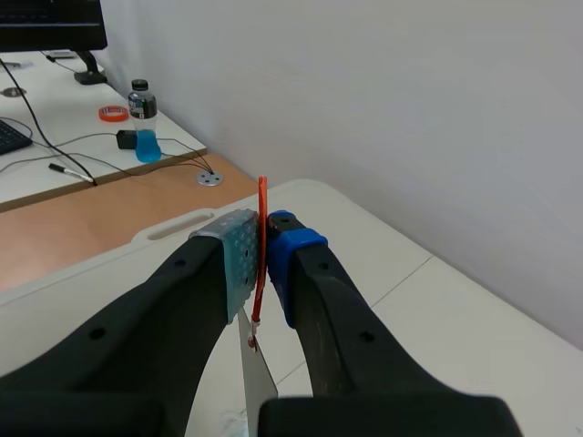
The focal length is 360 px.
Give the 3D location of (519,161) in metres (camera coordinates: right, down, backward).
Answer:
(0.332, -0.082, -0.525)

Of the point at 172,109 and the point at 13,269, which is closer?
the point at 13,269

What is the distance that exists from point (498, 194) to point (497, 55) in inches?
8.18

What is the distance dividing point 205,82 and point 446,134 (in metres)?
0.720

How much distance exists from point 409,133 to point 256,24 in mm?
439

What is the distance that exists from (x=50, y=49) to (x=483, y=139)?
1.290 meters

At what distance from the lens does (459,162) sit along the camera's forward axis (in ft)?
1.933

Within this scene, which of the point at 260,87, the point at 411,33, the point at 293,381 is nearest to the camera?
the point at 293,381

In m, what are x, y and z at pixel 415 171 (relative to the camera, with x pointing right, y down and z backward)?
(0.219, -0.082, -0.655)

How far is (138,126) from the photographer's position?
3.167 feet

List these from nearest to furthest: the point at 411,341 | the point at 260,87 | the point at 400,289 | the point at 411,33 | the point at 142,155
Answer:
the point at 411,341 → the point at 400,289 → the point at 411,33 → the point at 260,87 → the point at 142,155

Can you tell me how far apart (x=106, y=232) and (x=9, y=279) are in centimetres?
19.1

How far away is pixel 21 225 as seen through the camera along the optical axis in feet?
2.524

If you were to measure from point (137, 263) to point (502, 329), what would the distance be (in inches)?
18.89

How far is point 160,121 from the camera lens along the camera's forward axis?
120.9cm

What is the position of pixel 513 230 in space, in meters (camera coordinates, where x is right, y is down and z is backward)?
(0.348, 0.023, -0.567)

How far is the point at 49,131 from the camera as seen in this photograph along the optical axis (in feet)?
3.475

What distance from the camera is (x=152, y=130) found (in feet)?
3.256

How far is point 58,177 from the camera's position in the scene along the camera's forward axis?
895mm

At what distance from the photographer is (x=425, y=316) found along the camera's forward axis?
0.460 metres

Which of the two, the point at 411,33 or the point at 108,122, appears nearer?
the point at 411,33

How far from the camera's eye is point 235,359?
1.240 ft
